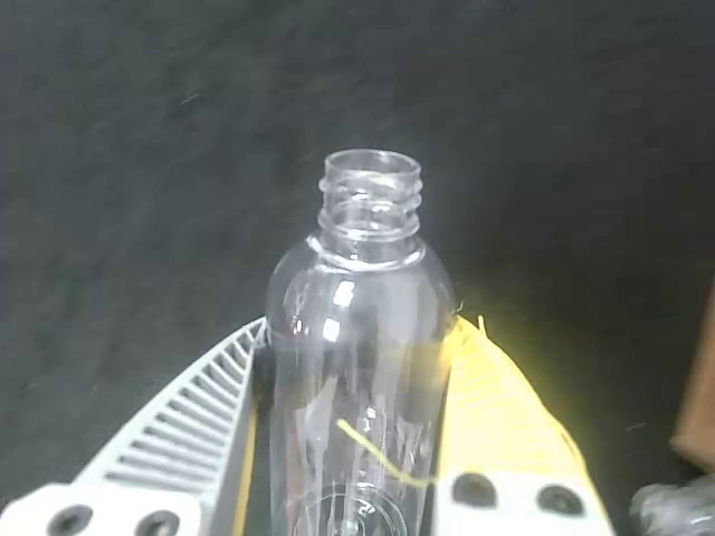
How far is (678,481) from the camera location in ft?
0.66

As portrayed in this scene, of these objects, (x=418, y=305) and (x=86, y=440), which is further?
(x=86, y=440)

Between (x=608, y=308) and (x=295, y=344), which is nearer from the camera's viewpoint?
(x=295, y=344)

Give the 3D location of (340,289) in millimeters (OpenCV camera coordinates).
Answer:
(-1, 6, 104)

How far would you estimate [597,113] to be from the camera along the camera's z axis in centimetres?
20.9

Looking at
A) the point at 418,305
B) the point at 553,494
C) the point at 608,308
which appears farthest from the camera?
the point at 608,308

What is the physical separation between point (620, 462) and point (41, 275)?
0.26 meters

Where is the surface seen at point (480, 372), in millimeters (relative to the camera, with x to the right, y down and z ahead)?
(29, 23, 108)

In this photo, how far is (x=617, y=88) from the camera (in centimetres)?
20.8

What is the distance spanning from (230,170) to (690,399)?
0.21 m

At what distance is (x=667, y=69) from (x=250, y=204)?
182mm

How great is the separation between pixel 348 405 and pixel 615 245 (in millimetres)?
153

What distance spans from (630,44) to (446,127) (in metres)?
0.08

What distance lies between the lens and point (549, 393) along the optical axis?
207 millimetres

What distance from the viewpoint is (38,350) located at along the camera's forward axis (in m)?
0.24

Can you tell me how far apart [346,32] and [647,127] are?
0.431 feet

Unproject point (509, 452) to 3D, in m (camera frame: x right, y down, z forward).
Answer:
(0.028, 0.033, 0.087)

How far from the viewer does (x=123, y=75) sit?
23.9cm

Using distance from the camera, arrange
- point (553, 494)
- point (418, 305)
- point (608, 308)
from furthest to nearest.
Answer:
point (608, 308)
point (418, 305)
point (553, 494)

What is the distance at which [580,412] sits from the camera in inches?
8.09

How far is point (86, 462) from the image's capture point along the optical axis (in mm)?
232

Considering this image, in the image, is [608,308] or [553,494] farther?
[608,308]

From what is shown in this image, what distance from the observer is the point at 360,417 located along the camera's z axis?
4.12 inches
